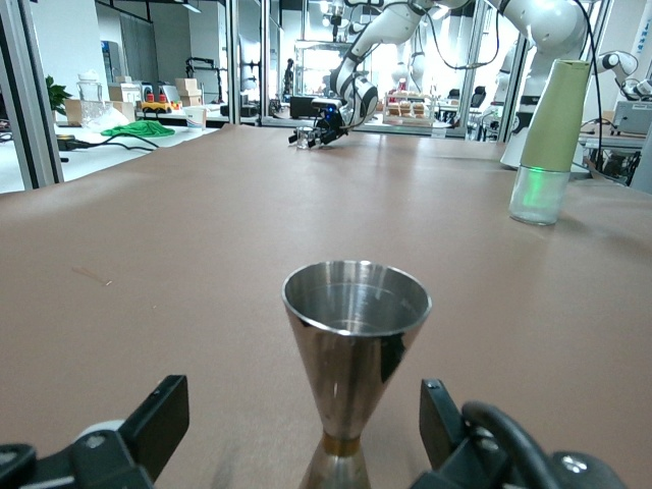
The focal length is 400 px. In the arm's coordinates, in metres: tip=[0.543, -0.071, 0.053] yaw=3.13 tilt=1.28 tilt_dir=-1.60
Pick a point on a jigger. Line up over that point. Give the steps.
Jigger: pixel (357, 313)
Where the gripper would land: (304, 398)
Offset right in the picture: about 0.019 m
Offset up in the picture: about -0.002 m
Picture right, in the arm's axes = (cos(yaw), sin(yaw)) = (cos(3.13), sin(3.13)) = (-1.000, 0.012)
Picture up, in the arm's axes = (-sin(yaw), cos(yaw)) = (-0.012, -1.000)
Move = offset right * picture right + offset up * picture up = 0.019 * (-1.000, 0.012) + (-0.002) * (-0.012, -1.000) = (-0.019, 0.002) m
Goal = tip + move = (0.543, -0.071) + (-0.019, 0.002) = (0.524, -0.069) m
Distance to move = sqrt((-0.019)^2 + 0.002^2) = 0.019 m
Lined up already (within 0.02 m)? 0.019 < 0.02, so yes
